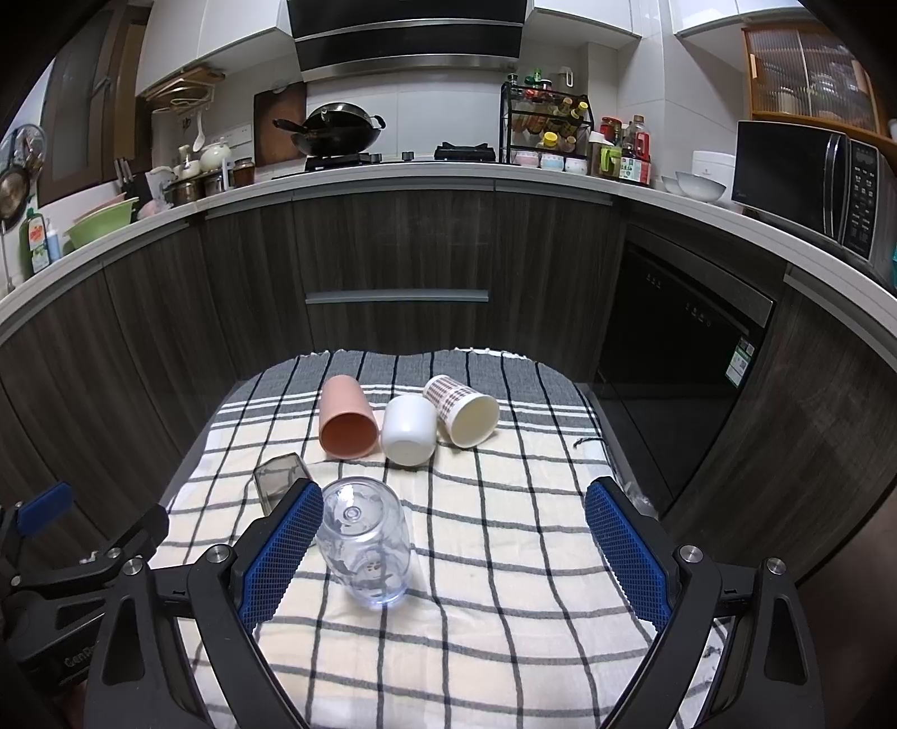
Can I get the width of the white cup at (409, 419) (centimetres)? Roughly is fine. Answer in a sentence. The breadth of the white cup at (409, 419) is about 6 cm.
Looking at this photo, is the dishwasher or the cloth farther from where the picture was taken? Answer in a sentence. Out of the dishwasher and the cloth, the one further from the camera is the dishwasher.
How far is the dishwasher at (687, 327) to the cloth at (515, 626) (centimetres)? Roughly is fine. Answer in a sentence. The cloth at (515, 626) lies at a distance from the dishwasher at (687, 327) of about 69 cm.
